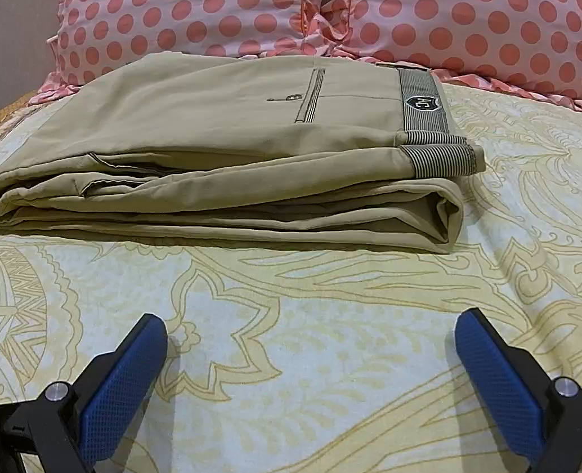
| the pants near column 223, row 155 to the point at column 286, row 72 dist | 166 millimeters |
